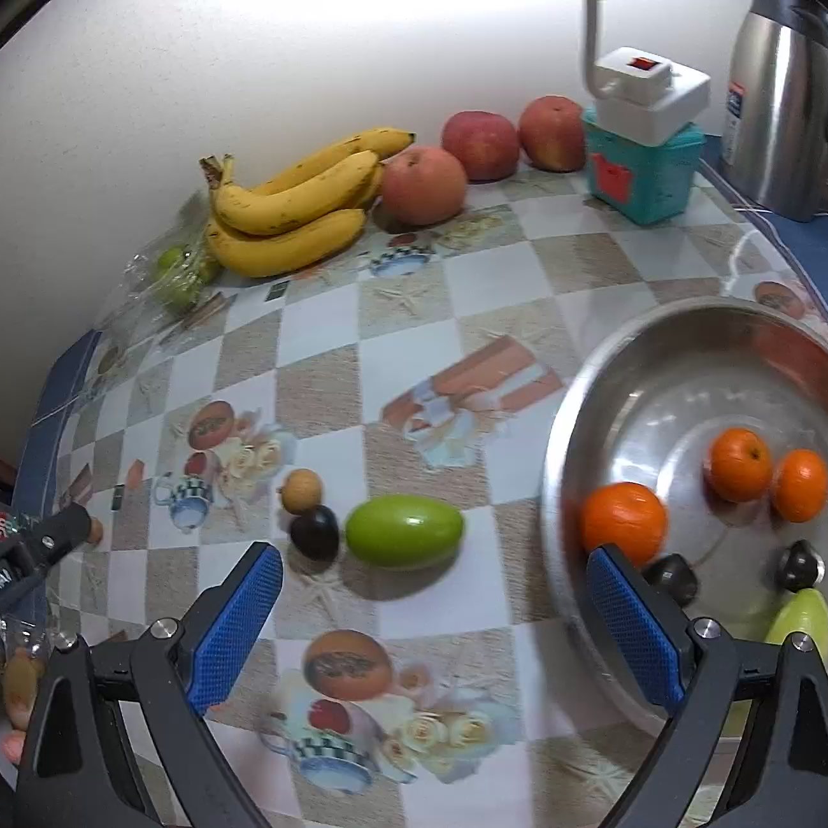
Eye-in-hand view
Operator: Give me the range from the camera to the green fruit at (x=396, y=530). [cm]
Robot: 17.1
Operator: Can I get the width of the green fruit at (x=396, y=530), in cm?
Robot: 3.4
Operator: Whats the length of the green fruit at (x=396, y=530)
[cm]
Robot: 5.5
